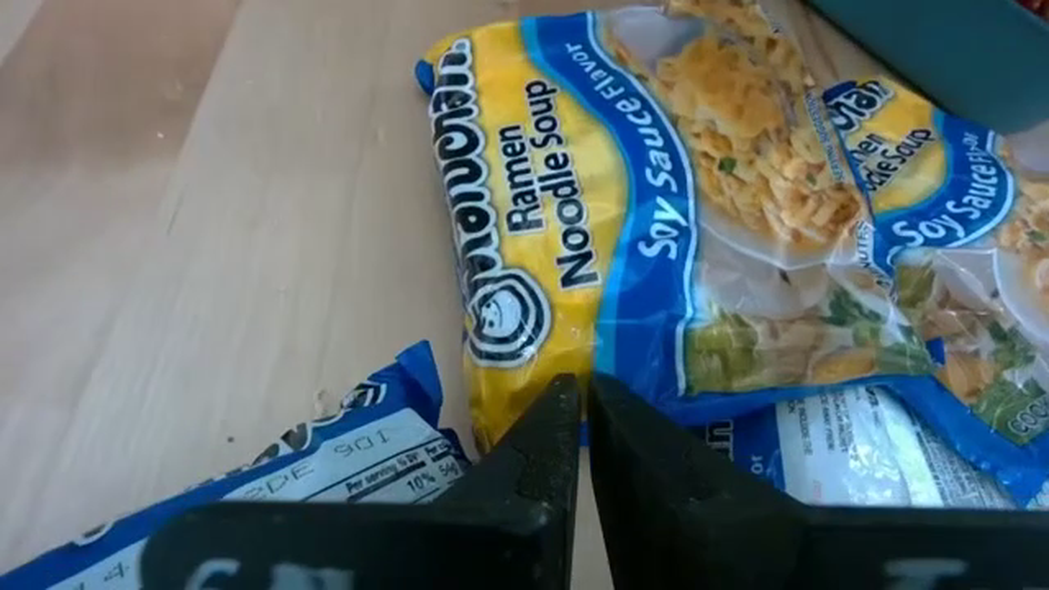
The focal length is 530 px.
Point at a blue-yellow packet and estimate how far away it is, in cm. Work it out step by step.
Location: (658, 205)
Opposite edges: (456, 246), (853, 181)
Size in pixels = √((853 - 456)² + (246 - 181)²) = 402 px
True size ≈ 10.1 cm
Depth = focal length · true size / size in pixels = 530 · 10.1 / 402 = 13.3 cm
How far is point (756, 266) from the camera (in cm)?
12.0
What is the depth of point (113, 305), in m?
0.124
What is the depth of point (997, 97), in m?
0.248
